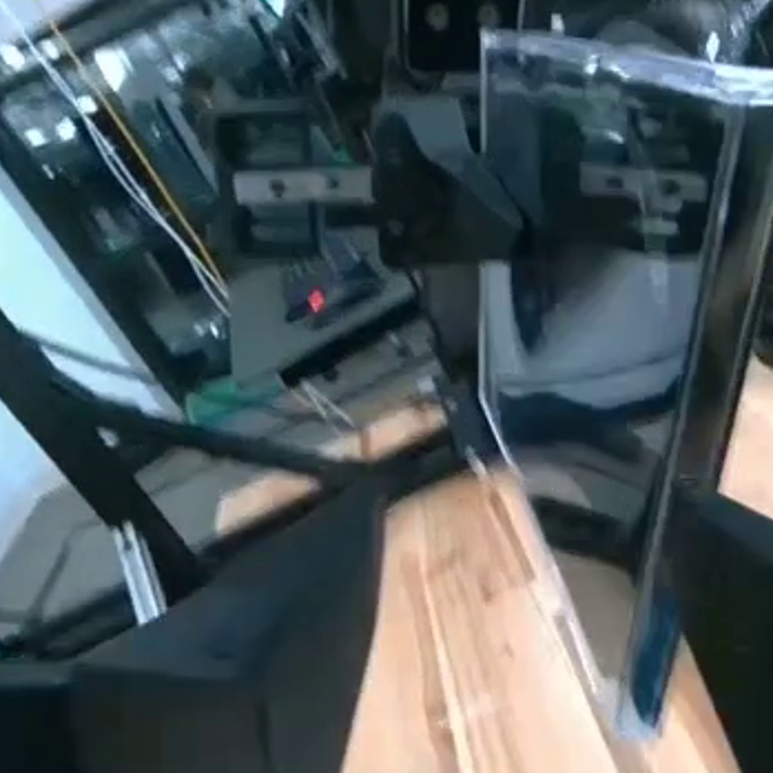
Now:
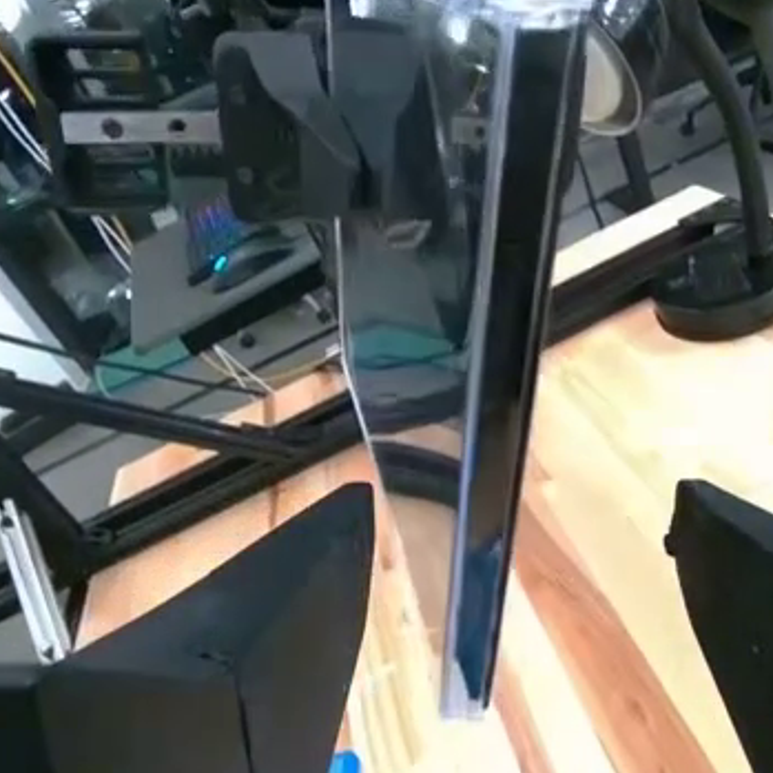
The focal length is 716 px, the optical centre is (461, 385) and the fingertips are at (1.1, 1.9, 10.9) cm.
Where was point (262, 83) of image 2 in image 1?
[418, 145]
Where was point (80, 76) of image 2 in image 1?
[253, 143]
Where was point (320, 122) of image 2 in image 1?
[472, 178]
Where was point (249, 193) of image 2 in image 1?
[397, 242]
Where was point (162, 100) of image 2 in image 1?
[317, 158]
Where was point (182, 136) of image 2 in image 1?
[335, 192]
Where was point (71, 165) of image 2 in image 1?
[238, 220]
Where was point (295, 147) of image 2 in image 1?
[447, 201]
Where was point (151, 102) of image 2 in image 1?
[307, 164]
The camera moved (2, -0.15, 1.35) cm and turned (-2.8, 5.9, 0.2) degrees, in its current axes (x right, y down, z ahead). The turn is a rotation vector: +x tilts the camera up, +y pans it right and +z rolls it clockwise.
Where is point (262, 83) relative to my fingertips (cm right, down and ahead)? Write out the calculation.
In image 1: (418, 145)
Lens distortion: small
With the camera's turn undone = (418, 145) rotated by (2.8, -5.9, -0.2) degrees = (341, 103)
Parallax in x = 341 - 262 = 79 px
Pixels from centre = 341 - 461 = -120 px
Depth = (focal length · move right - pixels from centre · move ahead) / parallax = (716 · 2 - (-120) · 1.35) / 79 = (1432 - (-162)) / 79 = 1594 / 79 = 20.2 cm
Right of the camera = (x - centre x) · depth / focal length = (262 - 461) · 20.2 / 716 = -5.6 cm
Down from the camera = (y - centre y) · depth / focal length = (83 - 385) · 20.2 / 716 = -8.5 cm
From the fingertips = (right, down, depth) - fingertips = (-5.6, -8.5, 20.2) - (1.1, 1.9, 10.9) = (-6.7, -10.4, 9.3) cm
Would closing now pinch that exact spot? no
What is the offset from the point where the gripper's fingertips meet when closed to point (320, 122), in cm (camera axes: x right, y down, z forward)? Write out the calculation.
In image 1: (472, 178)
Lens distortion: small
With the camera's turn undone = (472, 178) rotated by (2.8, -5.9, -0.2) degrees = (397, 139)
Parallax in x = 397 - 320 = 77 px
Pixels from centre = 397 - 461 = -64 px
Depth = (focal length · move right - pixels from centre · move ahead) / parallax = (716 · 2 - (-64) · 1.35) / 77 = (1432 - (-86.4)) / 77 = 1518.4 / 77 = 19.7 cm
Right of the camera = (x - centre x) · depth / focal length = (320 - 461) · 19.7 / 716 = -3.9 cm
Down from the camera = (y - centre y) · depth / focal length = (122 - 385) · 19.7 / 716 = -7.2 cm
From the fingertips = (right, down, depth) - fingertips = (-3.9, -7.2, 19.7) - (1.1, 1.9, 10.9) = (-5.0, -9.1, 8.8) cm
Would closing now pinch that exact spot? no
